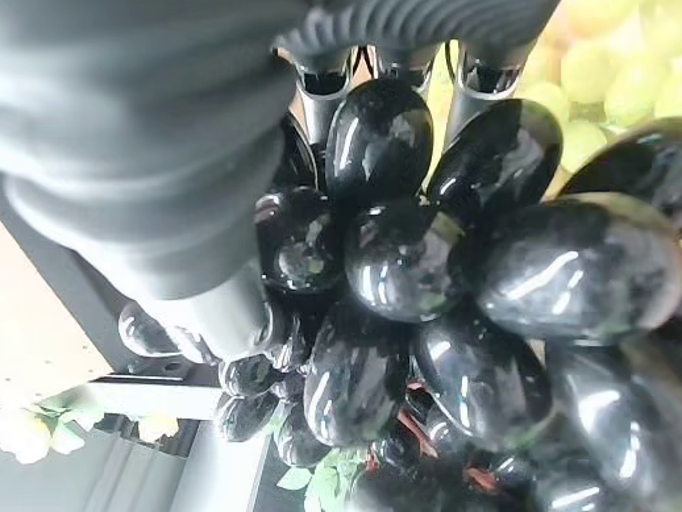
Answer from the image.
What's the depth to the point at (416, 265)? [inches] It's about 3.0in away.
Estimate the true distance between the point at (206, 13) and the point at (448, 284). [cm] My estimate is 5.6cm.
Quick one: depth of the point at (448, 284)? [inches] Roughly 3.0in from the viewpoint.
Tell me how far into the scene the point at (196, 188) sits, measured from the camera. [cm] 5.8cm.
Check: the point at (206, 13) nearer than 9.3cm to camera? yes
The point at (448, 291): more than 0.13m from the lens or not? no
